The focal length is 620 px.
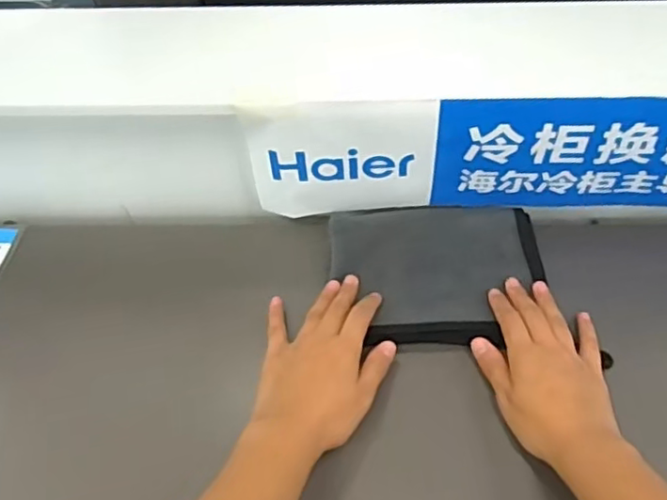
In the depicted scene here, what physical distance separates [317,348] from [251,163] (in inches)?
7.16

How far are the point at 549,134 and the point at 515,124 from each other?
3.3 cm

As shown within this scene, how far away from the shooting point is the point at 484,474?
0.466 m

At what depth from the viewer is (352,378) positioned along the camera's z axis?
18.86 inches

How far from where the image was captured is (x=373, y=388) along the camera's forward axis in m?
0.498

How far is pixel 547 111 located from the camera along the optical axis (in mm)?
491

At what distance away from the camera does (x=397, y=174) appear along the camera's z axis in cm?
56.1

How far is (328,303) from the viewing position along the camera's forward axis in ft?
1.787

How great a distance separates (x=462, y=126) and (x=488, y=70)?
8.3 centimetres

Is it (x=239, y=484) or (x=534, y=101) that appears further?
(x=534, y=101)

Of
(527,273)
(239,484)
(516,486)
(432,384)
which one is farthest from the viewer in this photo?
(527,273)

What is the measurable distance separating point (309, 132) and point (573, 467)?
31.9 cm

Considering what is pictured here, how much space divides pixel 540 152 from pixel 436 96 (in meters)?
0.112

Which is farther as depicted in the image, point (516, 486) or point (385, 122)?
point (385, 122)

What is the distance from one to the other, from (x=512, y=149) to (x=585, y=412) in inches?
8.54

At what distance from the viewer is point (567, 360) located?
19.07 inches

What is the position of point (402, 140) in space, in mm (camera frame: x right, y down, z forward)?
(61, -98, 530)

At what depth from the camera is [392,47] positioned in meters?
0.611

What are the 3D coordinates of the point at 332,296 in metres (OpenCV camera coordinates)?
(0.000, 0.038, 0.553)

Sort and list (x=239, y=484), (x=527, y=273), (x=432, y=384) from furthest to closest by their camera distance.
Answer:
(x=527, y=273) → (x=432, y=384) → (x=239, y=484)

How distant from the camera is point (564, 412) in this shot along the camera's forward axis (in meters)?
0.452

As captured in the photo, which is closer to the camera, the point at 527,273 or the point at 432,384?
the point at 432,384

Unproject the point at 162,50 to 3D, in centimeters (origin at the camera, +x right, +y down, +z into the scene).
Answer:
(-18.2, -21.4, 63.8)
